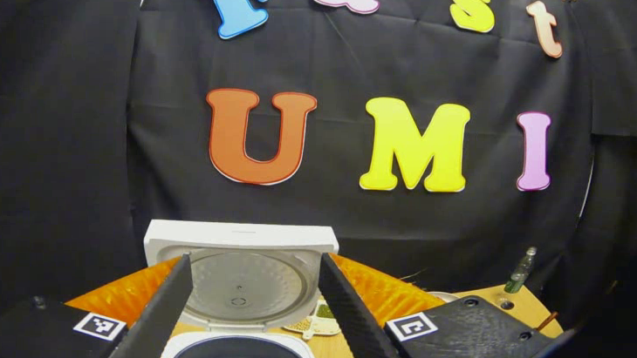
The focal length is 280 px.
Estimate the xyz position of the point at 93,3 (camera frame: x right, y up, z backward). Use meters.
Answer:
(-0.598, 0.531, -0.418)

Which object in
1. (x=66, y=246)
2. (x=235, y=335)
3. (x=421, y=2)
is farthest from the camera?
(x=421, y=2)

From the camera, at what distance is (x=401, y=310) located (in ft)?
0.323

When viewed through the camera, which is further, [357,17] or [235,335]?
[357,17]

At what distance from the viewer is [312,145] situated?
2.496ft

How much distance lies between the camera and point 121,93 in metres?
0.618

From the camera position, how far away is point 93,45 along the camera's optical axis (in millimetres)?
480

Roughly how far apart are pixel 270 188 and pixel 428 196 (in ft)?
1.508

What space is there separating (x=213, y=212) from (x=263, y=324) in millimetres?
470

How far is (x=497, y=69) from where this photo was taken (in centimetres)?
69.5

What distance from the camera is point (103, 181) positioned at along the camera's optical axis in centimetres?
61.4

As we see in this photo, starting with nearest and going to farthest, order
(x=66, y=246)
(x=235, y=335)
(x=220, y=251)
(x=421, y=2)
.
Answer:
(x=220, y=251) < (x=235, y=335) < (x=66, y=246) < (x=421, y=2)

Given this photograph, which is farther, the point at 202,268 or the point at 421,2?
the point at 421,2

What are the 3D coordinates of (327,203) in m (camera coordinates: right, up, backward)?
(0.027, -0.078, -0.781)

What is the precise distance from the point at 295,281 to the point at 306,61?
0.648 metres

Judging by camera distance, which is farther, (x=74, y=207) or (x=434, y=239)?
(x=434, y=239)

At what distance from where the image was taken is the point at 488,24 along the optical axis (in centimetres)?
65.8

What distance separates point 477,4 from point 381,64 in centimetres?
47.0

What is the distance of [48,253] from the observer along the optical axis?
1.492 ft

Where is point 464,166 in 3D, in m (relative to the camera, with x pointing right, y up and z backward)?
(0.449, 0.024, -0.766)

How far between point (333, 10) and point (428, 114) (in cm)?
45.0

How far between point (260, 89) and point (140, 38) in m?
0.449

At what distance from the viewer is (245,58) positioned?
0.708m
